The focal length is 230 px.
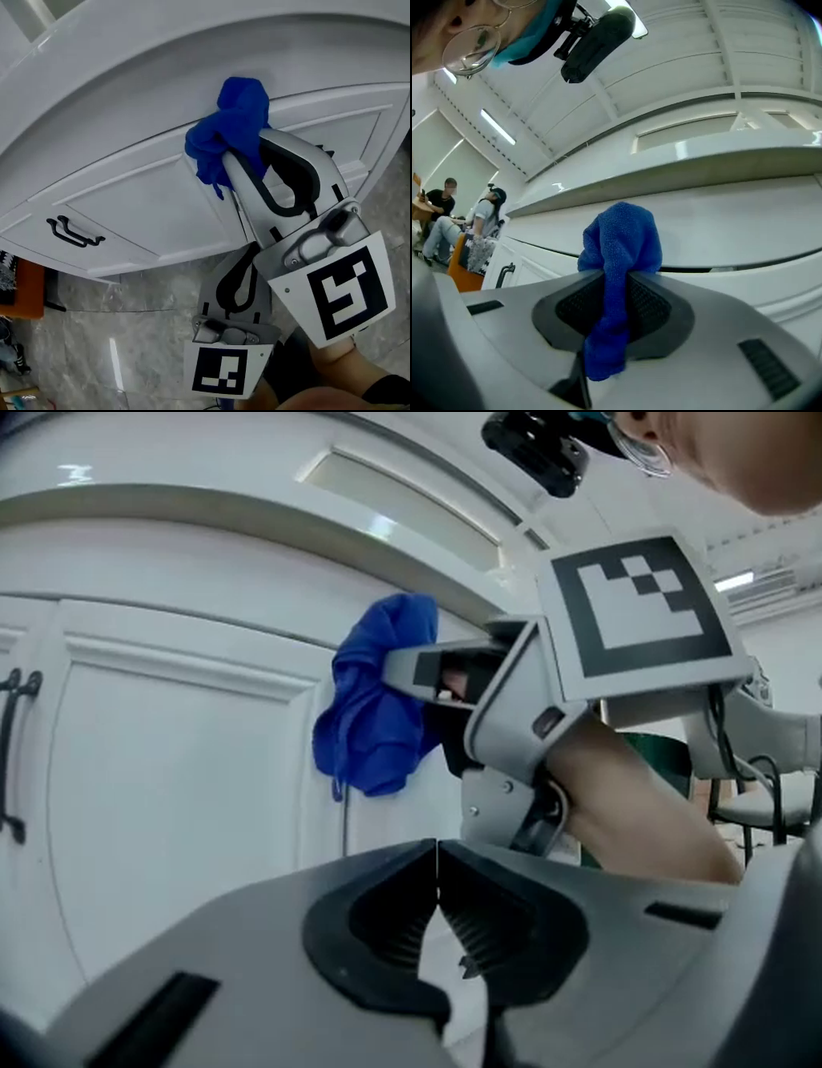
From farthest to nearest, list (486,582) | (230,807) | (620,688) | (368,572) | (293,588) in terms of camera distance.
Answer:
(486,582), (368,572), (293,588), (230,807), (620,688)

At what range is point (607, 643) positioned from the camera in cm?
6.7

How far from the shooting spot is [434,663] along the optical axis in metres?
0.130

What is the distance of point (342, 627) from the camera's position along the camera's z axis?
0.189 m

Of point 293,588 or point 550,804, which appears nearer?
point 550,804

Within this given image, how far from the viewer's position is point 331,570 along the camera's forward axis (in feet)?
0.614

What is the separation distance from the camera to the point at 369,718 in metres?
0.156

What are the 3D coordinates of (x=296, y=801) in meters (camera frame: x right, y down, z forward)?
(-0.082, 0.045, 0.160)

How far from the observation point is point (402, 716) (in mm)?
157

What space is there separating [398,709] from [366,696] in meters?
0.024

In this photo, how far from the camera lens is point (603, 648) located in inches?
2.66

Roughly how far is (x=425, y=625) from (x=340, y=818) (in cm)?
15.9

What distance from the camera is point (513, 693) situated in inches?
3.71

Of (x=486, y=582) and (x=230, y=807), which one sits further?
(x=486, y=582)

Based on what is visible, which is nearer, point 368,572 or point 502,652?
point 502,652

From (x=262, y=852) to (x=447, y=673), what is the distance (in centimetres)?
17.6

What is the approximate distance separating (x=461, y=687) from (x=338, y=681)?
84mm

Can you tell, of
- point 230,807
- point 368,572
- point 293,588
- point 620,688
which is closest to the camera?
point 620,688

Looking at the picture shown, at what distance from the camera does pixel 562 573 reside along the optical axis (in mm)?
75

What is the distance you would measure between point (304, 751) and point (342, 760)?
1.52 inches

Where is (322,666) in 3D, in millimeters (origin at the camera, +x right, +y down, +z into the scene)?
(-72, -59, 177)

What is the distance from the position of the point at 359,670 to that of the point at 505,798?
0.124m

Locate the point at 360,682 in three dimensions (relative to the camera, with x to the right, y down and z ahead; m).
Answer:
(-0.035, -0.039, 0.156)
